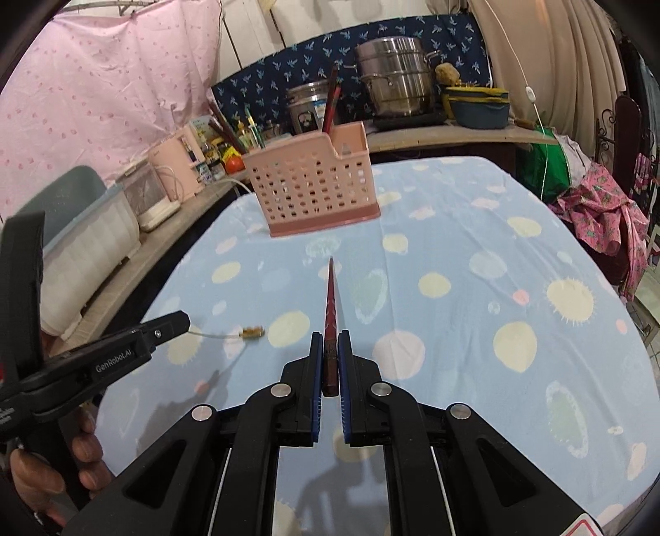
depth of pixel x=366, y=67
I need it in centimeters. It's roughly 68.7 centimeters from the lens.
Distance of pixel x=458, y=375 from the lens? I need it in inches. The depth is 6.9 inches.
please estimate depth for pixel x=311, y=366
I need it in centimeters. Roughly 9.2 centimeters from the viewpoint.
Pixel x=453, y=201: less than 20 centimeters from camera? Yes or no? no
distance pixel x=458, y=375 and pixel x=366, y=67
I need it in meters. Straight line: 0.984 meters.
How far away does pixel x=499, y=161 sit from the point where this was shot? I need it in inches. 27.1 inches or so.
